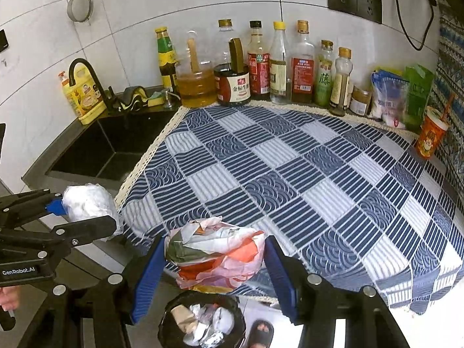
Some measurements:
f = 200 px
Do you know how wide the crumpled wrapper at (216,256) is?
5.4cm.
